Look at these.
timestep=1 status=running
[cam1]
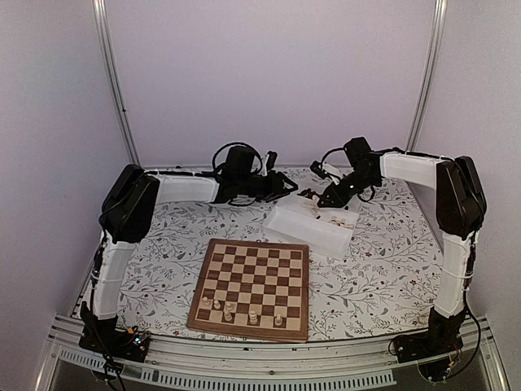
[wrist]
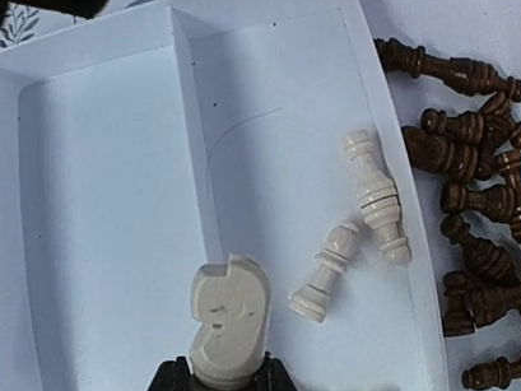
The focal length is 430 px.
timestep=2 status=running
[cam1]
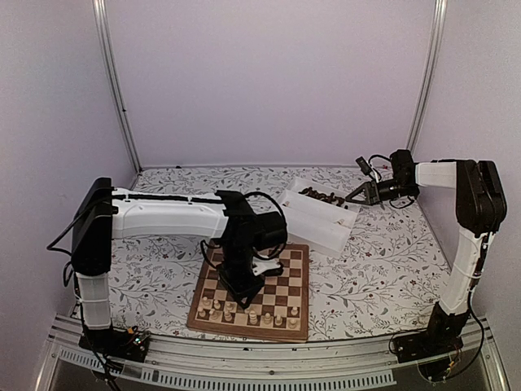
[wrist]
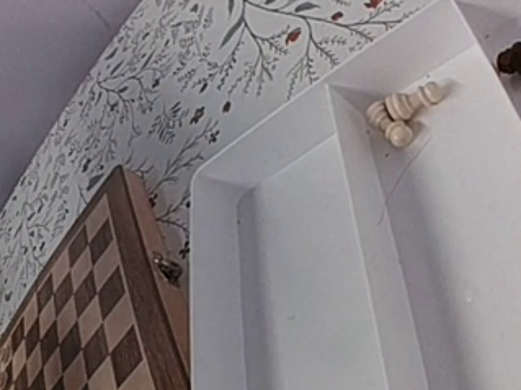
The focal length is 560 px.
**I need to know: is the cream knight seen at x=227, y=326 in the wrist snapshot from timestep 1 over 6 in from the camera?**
No

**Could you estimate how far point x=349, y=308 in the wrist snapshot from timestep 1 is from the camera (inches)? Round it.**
Roughly 7 in from the viewpoint.

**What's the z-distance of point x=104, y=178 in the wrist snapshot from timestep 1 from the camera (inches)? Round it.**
It's about 8 in away.

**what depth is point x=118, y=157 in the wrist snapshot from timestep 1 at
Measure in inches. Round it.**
About 8 in.

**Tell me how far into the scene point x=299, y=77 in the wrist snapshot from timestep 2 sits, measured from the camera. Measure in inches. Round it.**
Somewhere near 15 in.

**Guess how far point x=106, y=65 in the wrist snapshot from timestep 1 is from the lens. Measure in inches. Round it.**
Approximately 8 in.

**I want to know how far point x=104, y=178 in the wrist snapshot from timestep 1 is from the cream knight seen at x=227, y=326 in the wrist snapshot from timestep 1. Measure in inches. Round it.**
5 in

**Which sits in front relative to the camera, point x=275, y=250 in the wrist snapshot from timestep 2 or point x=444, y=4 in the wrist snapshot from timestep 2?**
Point x=444, y=4 in the wrist snapshot from timestep 2.

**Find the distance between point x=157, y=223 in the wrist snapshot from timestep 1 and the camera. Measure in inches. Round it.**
Roughly 8 in from the viewpoint.

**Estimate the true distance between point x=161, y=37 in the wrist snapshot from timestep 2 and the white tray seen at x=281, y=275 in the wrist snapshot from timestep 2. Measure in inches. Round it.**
They're about 16 in apart.

